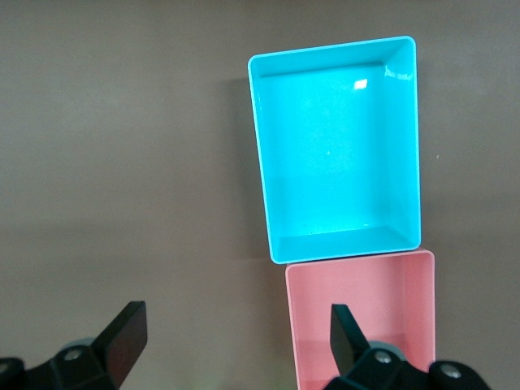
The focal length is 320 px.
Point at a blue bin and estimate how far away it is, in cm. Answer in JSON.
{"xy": [335, 107], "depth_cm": 56.2}
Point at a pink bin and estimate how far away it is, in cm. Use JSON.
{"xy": [387, 288], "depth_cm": 60.8}
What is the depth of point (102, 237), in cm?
60.9
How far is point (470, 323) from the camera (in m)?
0.619
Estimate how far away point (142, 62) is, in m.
0.556
